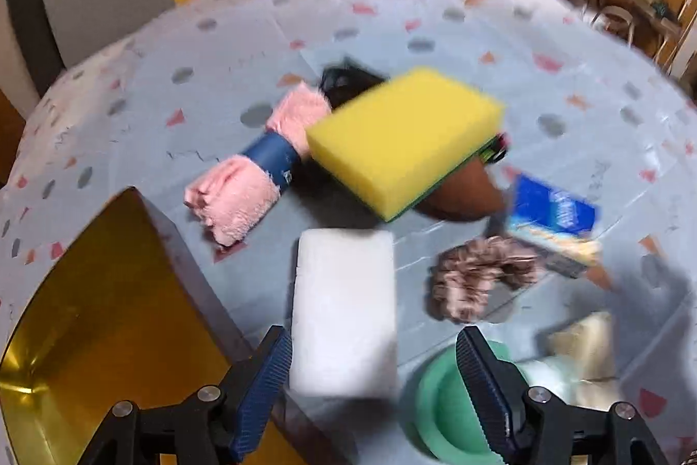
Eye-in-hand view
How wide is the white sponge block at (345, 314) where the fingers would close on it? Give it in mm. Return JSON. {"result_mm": 57}
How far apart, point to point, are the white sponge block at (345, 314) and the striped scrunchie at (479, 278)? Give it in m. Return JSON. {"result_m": 0.081}
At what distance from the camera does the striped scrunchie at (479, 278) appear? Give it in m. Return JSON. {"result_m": 0.180}
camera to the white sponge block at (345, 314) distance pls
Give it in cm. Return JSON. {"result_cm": 16.5}
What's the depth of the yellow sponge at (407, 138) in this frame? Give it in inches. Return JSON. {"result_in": 6.1}
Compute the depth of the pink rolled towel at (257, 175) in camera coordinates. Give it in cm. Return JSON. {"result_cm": 18.2}
